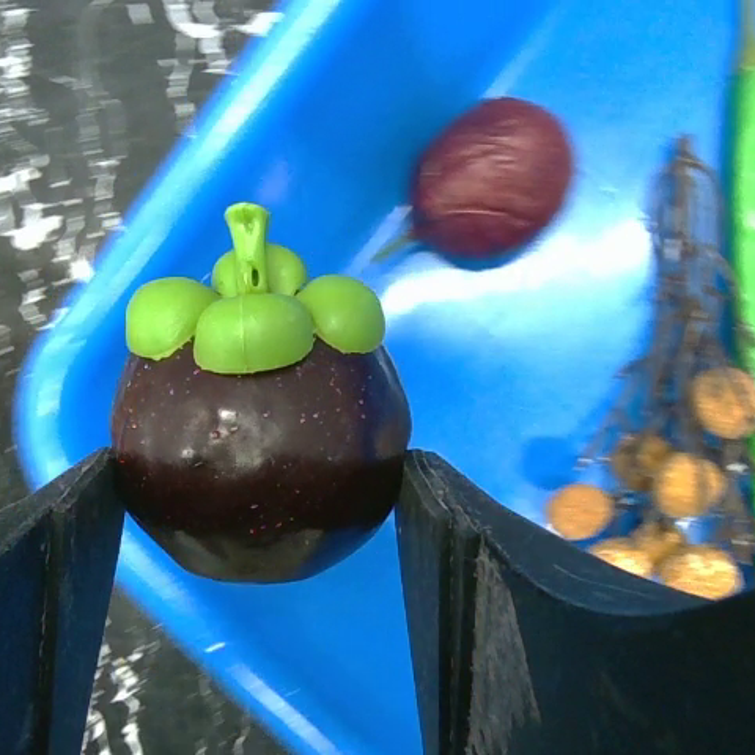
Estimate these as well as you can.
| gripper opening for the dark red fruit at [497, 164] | 5 centimeters |
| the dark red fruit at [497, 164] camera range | 23 centimeters |
